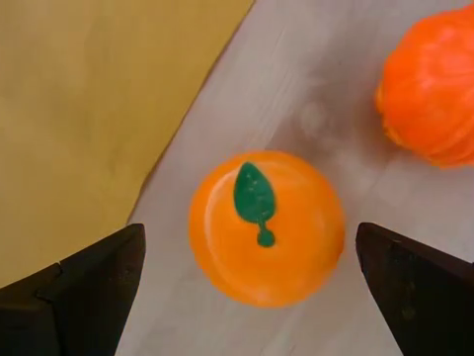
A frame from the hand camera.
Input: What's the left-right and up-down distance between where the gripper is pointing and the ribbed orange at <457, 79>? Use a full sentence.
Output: Aligning the claw with the ribbed orange at <457, 79> in the gripper's own frame takes 0.059 meters right and 0.052 meters up.
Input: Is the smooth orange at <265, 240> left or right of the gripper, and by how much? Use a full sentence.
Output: The off-center distance of the smooth orange at <265, 240> from the gripper centerline is 0.004 meters right.
